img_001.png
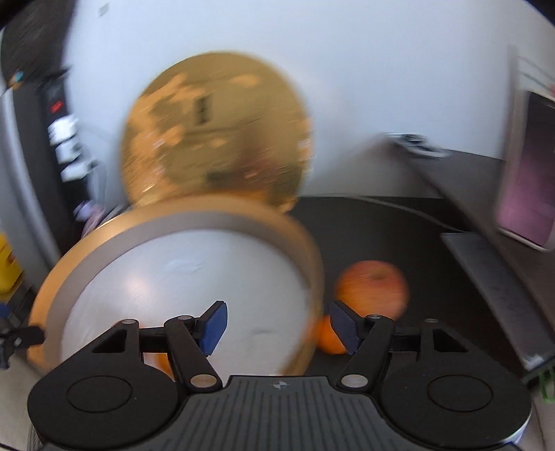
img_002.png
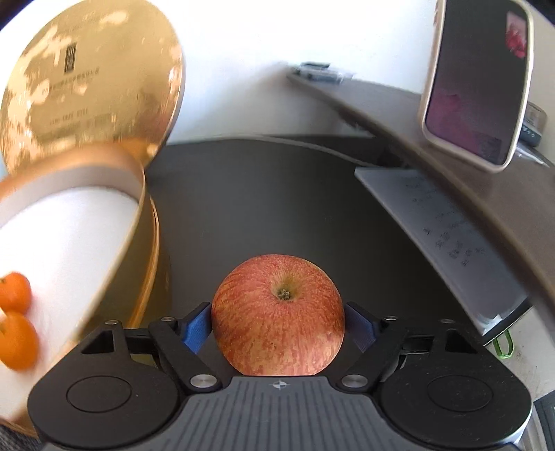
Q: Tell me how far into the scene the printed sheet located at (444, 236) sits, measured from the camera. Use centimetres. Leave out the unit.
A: 28
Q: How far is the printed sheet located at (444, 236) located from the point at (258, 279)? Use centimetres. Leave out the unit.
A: 27
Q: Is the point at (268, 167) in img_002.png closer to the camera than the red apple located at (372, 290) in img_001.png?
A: nope
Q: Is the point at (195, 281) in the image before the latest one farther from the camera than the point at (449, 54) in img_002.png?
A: yep
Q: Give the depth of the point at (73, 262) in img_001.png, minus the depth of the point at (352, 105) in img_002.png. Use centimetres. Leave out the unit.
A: 9
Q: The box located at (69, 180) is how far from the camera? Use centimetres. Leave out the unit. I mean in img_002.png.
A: 26
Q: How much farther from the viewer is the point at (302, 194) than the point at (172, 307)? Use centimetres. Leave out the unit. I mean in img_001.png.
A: 27
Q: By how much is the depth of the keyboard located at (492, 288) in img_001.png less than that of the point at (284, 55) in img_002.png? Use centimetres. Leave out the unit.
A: 7
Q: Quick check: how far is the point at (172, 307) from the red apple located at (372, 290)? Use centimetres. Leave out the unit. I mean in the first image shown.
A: 24
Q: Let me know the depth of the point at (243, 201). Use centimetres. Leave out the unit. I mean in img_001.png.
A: 39
